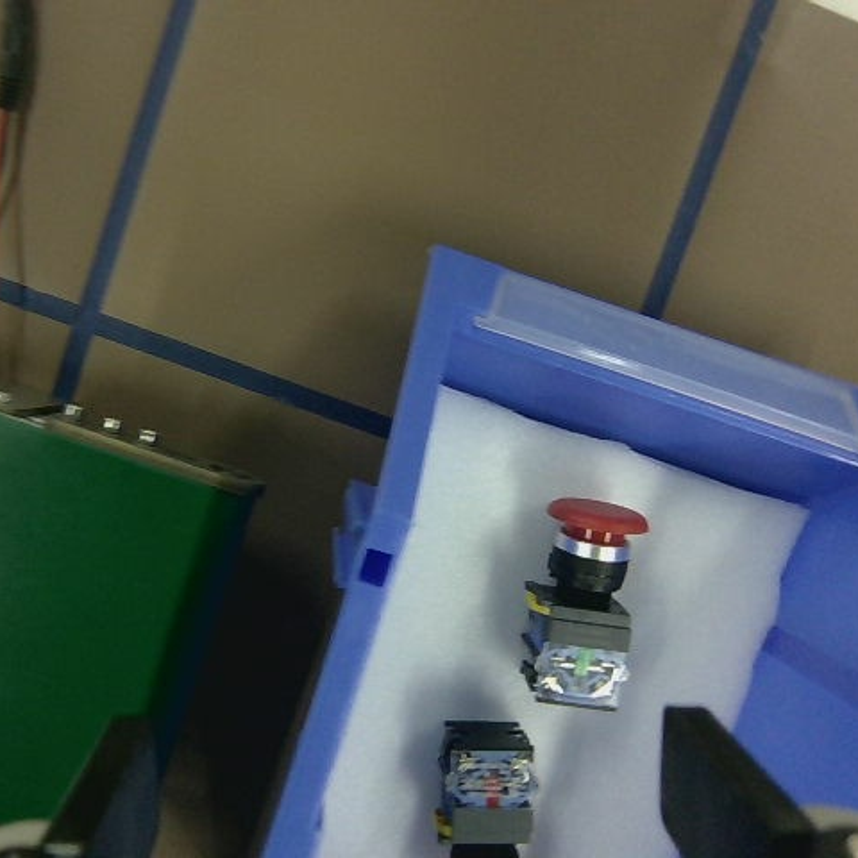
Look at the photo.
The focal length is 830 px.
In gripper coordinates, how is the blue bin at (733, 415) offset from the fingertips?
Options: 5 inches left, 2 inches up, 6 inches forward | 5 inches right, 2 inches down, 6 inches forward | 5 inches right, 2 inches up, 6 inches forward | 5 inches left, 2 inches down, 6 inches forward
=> 5 inches right, 2 inches up, 6 inches forward
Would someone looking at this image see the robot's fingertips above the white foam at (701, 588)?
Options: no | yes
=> no
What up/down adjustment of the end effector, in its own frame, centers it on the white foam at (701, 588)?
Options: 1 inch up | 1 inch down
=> 1 inch down
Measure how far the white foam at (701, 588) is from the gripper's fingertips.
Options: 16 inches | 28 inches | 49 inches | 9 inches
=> 9 inches
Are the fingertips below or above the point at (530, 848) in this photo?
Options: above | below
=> above
